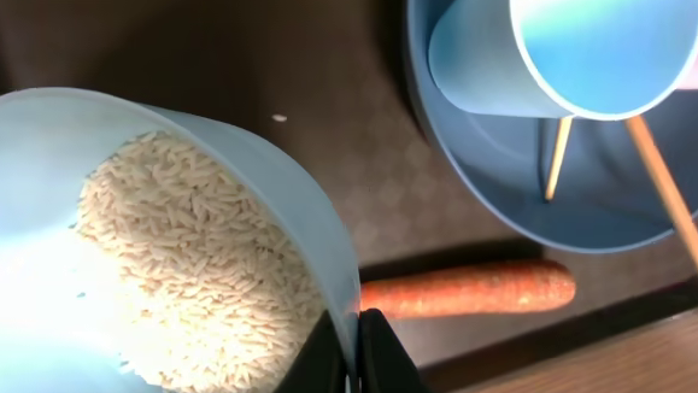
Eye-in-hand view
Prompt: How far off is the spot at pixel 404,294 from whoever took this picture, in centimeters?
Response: 19.3

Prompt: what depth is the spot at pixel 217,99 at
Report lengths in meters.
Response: 0.179

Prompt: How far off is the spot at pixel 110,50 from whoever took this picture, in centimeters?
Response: 16.7

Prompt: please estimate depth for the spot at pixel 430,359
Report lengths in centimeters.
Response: 22.1

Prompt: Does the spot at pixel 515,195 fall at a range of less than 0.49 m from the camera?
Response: Yes

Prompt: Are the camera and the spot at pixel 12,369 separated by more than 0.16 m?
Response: No

